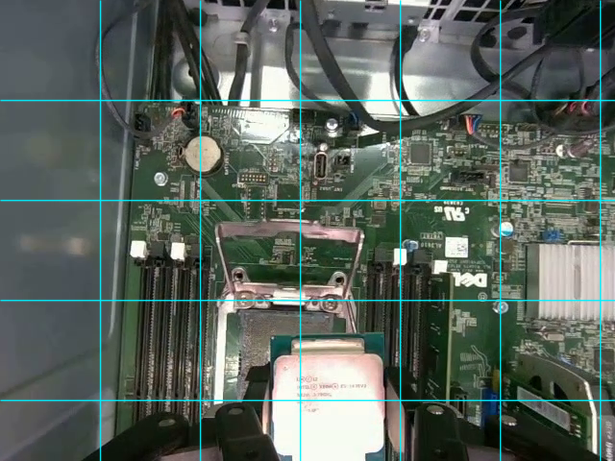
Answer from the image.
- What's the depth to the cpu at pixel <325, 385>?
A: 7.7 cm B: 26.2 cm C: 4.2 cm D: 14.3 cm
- D
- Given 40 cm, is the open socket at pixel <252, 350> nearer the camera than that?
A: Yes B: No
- A
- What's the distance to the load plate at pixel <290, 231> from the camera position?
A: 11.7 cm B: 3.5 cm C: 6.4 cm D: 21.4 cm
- D
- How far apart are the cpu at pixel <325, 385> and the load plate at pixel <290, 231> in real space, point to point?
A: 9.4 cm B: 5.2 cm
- A
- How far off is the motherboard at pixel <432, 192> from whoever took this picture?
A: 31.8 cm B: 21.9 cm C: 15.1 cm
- B
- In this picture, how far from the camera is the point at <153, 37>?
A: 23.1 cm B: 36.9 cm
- A
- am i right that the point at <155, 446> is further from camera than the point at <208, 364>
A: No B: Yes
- A
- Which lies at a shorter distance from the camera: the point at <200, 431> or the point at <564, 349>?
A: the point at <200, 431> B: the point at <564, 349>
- A
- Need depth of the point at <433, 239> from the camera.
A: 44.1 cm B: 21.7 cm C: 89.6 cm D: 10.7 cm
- B
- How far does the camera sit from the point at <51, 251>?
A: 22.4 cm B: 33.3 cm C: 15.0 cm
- C
